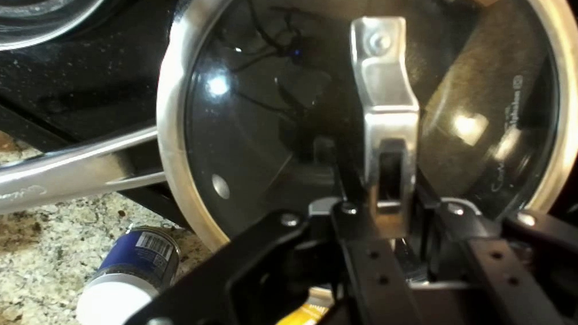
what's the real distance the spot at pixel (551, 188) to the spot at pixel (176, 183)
Roughly 169 millimetres
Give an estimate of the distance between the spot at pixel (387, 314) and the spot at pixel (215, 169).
Roughly 135 millimetres
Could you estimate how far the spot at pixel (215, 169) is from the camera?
Roughly 199 millimetres
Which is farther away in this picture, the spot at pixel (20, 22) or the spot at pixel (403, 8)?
The spot at pixel (20, 22)
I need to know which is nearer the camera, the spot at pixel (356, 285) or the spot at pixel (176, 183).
The spot at pixel (356, 285)
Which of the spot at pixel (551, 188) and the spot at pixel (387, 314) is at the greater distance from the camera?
The spot at pixel (551, 188)
